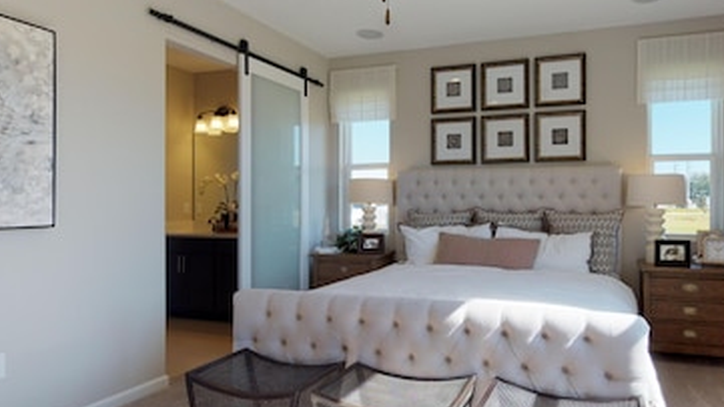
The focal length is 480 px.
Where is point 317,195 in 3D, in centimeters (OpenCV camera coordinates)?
(-39, -8, 504)

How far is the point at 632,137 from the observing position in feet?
12.5

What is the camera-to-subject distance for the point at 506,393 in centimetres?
184

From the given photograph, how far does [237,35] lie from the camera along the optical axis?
4020 millimetres

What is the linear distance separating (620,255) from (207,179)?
442 centimetres

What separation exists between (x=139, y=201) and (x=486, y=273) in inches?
89.8

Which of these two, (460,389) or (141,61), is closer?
(460,389)

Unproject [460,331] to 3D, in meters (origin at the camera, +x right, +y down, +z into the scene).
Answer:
(0.44, 0.55, 2.04)

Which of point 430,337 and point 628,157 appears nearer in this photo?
point 430,337

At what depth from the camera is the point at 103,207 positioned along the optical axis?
3107 millimetres

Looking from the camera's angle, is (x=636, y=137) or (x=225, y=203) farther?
(x=225, y=203)

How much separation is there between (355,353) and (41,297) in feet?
5.51

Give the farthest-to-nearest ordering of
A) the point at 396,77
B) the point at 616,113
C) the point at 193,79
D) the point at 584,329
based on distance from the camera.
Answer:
the point at 193,79 > the point at 396,77 > the point at 616,113 > the point at 584,329

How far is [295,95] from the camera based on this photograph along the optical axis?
4702 millimetres

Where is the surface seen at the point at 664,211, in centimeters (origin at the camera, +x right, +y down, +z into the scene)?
(255, 7, 367)

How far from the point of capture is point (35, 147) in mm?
2730

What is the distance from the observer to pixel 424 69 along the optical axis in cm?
472

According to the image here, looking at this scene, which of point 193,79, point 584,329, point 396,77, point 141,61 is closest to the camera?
point 584,329

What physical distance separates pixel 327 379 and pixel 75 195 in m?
1.80

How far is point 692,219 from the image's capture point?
144 inches

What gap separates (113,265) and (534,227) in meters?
3.02

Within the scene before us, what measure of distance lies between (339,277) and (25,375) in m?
2.35

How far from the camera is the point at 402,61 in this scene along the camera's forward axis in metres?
4.84
